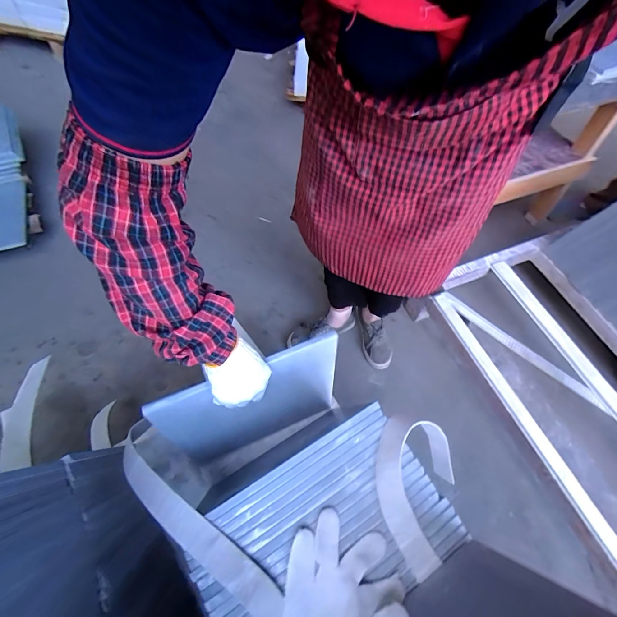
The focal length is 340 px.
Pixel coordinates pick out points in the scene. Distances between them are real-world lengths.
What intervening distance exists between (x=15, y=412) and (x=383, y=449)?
1.790 ft

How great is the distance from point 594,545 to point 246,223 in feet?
4.575

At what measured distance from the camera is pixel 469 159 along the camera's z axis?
0.476m

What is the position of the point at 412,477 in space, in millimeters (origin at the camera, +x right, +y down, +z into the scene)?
(140, 226, 458)

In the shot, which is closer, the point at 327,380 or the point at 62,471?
the point at 62,471

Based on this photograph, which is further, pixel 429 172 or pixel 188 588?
pixel 188 588

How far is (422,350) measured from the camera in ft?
3.768

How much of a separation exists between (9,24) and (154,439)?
1.957m

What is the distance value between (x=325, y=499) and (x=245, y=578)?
0.124 m

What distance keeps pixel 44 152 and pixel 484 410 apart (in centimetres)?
186.2

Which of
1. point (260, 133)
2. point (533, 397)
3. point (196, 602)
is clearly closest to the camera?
point (196, 602)

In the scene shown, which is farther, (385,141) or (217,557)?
(385,141)

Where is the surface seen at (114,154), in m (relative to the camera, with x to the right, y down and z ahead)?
(-0.137, -0.108, 0.241)

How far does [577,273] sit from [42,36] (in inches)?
93.83

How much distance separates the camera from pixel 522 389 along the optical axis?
3.503ft

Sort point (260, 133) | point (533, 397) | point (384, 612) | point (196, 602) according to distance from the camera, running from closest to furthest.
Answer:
point (384, 612) → point (196, 602) → point (533, 397) → point (260, 133)

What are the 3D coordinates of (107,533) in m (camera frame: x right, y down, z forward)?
(-0.270, 0.302, 0.459)

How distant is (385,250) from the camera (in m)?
0.672

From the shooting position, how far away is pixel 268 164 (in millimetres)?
1567

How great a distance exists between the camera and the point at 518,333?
3.714ft

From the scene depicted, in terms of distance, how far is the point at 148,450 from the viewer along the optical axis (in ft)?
2.388

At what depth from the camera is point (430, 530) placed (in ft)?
1.401

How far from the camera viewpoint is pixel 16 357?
106.1 cm
